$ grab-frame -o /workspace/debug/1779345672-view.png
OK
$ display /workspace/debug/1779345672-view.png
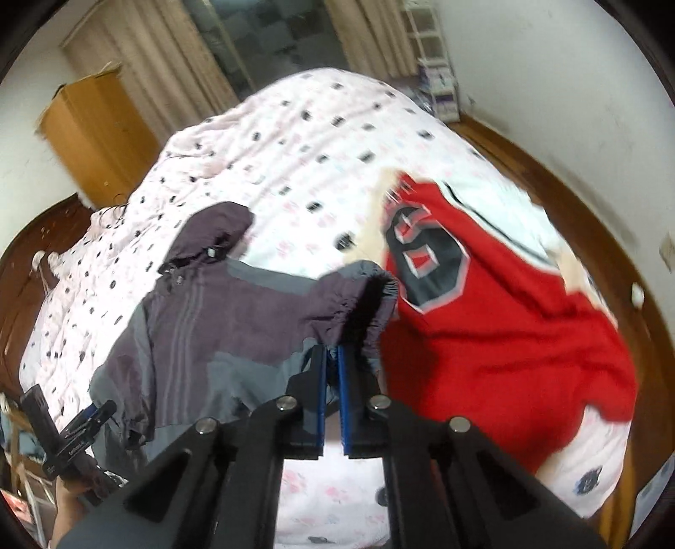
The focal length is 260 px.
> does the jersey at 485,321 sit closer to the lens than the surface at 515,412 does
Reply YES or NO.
NO
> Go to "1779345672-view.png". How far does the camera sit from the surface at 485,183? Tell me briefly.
Approximately 0.247 m.
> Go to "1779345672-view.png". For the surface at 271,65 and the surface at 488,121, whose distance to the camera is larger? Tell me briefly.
The surface at 271,65 lies farther out.
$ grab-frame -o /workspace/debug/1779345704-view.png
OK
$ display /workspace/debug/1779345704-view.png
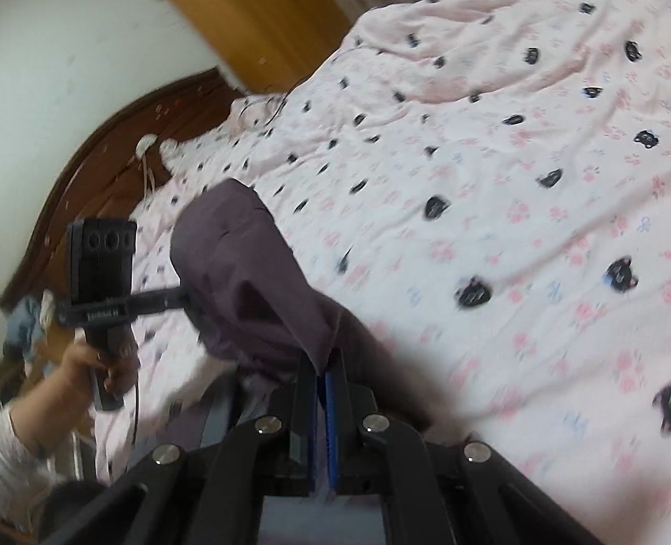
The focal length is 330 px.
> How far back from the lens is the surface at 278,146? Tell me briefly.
Roughly 0.796 m from the viewpoint.
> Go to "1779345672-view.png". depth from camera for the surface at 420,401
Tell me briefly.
I'd estimate 0.178 m.
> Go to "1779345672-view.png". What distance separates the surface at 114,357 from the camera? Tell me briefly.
0.322 m from the camera.
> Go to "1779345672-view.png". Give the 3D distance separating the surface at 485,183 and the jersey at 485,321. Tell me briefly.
0.175 m or so.
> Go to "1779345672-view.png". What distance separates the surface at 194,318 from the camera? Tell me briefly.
Somewhere near 0.327 m.
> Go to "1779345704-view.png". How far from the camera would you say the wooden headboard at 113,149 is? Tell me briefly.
1.242 m from the camera.
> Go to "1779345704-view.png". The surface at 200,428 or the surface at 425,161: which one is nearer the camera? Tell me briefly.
The surface at 200,428 is closer to the camera.
